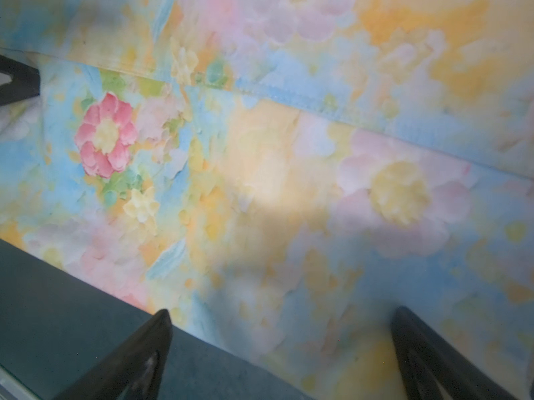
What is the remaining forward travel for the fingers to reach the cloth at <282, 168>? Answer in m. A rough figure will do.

0.04 meters

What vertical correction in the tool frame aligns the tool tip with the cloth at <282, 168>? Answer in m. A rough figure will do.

up: 0.05 meters

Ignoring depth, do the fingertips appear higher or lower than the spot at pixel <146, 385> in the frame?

higher

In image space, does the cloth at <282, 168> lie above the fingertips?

yes

